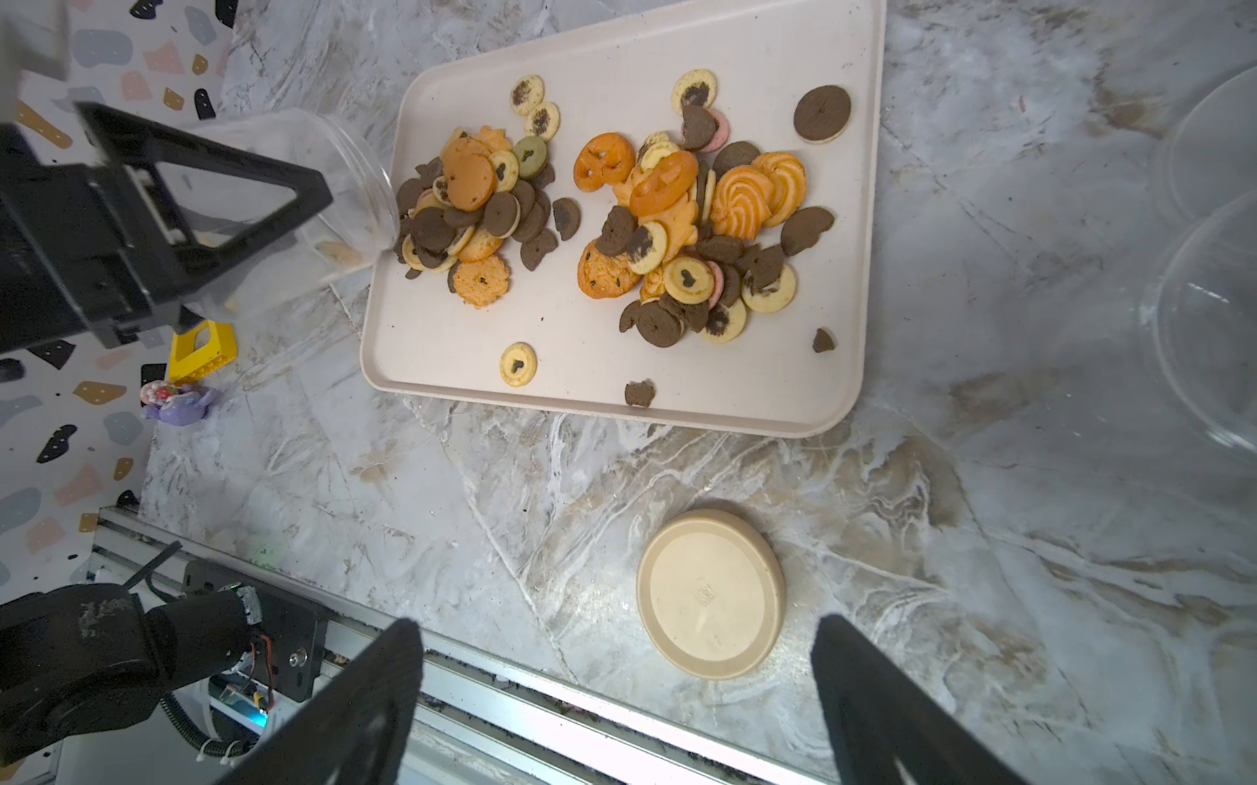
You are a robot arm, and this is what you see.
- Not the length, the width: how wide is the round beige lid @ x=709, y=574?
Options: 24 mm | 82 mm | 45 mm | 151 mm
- 82 mm
